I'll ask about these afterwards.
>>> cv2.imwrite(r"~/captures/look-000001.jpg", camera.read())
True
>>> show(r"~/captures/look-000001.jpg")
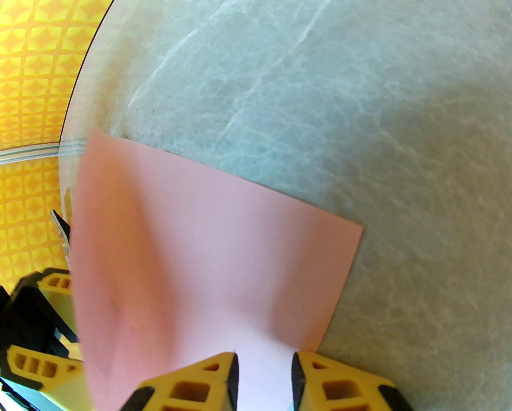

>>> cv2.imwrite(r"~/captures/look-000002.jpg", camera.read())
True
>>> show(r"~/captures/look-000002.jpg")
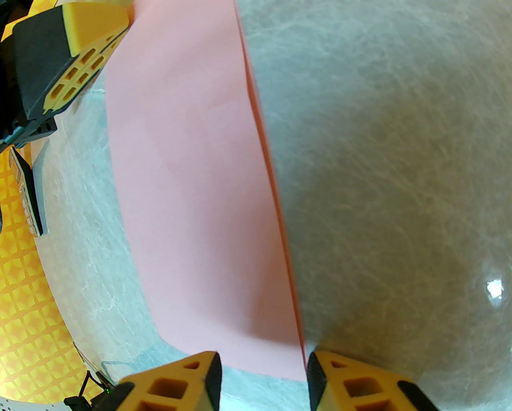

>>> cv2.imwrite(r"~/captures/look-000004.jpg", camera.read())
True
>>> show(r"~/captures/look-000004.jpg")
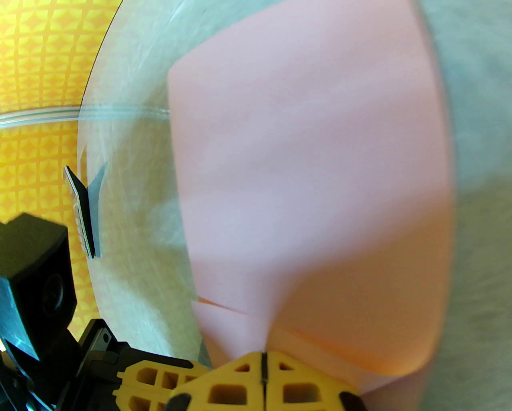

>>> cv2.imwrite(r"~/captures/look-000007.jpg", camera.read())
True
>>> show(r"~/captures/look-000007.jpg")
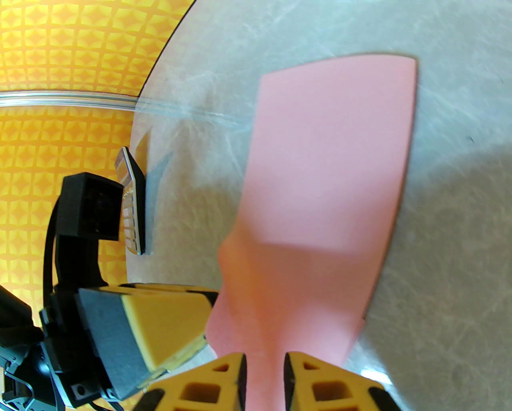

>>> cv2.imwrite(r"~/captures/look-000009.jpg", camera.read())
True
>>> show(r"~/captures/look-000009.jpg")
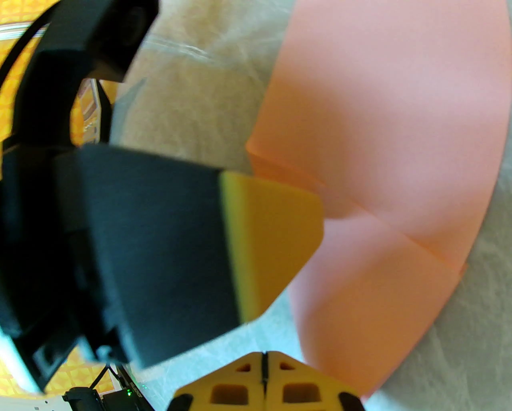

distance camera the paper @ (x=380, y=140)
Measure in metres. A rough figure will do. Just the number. 0.08
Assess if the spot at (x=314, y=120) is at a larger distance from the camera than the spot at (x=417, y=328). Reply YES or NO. YES.
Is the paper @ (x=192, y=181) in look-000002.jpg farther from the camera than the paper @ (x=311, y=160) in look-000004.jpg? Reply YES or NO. YES.
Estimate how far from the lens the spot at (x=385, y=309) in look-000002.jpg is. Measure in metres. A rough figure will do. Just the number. 0.07
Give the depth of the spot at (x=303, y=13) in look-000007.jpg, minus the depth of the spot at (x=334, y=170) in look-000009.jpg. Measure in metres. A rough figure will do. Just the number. 0.03
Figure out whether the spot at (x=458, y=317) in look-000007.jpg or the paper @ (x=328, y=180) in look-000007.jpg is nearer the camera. spot at (x=458, y=317) in look-000007.jpg
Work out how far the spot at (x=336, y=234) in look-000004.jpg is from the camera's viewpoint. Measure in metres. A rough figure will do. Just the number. 0.07
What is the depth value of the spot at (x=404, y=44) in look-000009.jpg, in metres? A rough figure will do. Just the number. 0.07
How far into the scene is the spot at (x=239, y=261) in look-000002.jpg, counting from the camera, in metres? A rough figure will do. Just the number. 0.10
